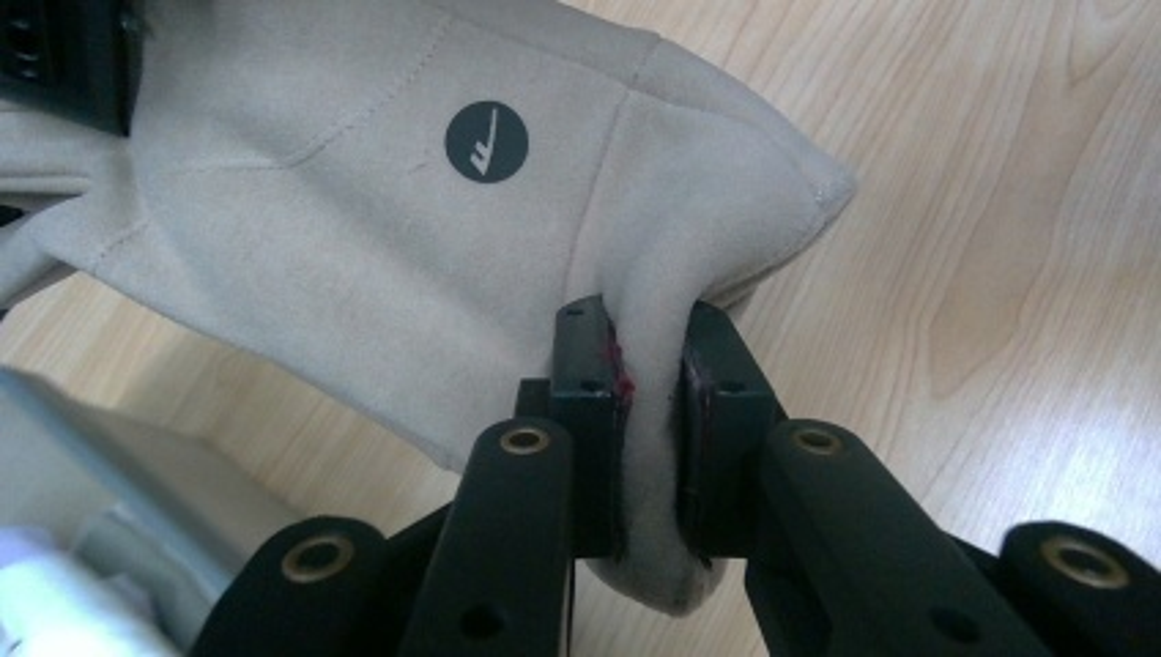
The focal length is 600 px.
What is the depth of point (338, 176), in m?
0.147
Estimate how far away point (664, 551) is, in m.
0.087
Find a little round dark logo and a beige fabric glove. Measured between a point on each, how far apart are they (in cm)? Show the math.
Little round dark logo: pixel (472, 135), depth ≈ 14.6 cm
Beige fabric glove: pixel (403, 171), depth ≈ 14.6 cm
Gap in the image plane ≈ 1.9 cm
Depth gap = 14.6 − 14.6 = 0.0 cm
Total distance = √(gap in the image plane² + depth gap²) = √(1.9² + 0.0²) = 1.9 cm
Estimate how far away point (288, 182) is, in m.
0.147
